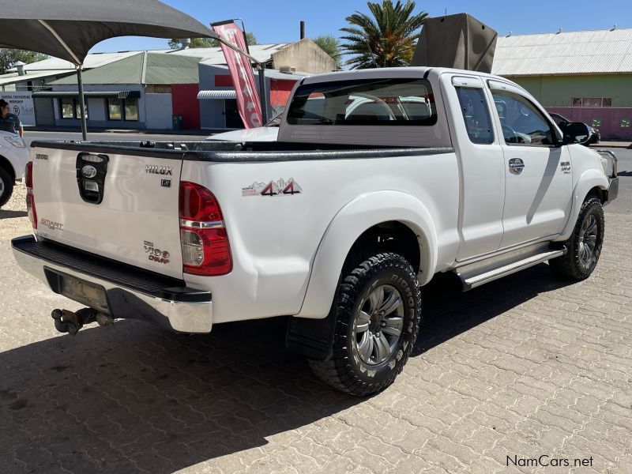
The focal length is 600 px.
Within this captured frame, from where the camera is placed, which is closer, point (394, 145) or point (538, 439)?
point (538, 439)

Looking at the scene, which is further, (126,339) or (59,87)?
(59,87)

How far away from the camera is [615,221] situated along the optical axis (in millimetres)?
9336

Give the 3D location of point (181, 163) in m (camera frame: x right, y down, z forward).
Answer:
(-0.63, -0.34, 2.80)

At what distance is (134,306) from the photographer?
299 centimetres

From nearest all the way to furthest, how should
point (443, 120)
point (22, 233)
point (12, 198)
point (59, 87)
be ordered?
point (443, 120), point (22, 233), point (12, 198), point (59, 87)

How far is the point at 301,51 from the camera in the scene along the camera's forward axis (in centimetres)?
4550

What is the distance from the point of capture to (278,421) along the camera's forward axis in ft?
11.0

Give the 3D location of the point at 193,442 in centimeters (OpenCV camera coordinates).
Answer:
(-64, 106, 312)

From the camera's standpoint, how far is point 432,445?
3.10m

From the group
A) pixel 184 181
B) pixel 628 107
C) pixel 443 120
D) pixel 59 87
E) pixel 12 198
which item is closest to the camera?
pixel 184 181

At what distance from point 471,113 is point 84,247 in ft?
9.19

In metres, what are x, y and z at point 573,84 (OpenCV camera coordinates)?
(15.86, -9.38, 37.22)

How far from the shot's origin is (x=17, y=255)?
3.74 m

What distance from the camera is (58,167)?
3.52 meters

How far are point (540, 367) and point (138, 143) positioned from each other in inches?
132

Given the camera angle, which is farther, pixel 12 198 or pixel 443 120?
pixel 12 198

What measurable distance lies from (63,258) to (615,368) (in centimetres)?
357

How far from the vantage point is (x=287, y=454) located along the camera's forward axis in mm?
3021

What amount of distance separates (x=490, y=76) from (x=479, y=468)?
314 cm

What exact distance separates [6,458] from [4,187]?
23.9ft

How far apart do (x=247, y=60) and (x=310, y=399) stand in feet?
36.4

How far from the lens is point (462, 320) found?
194 inches
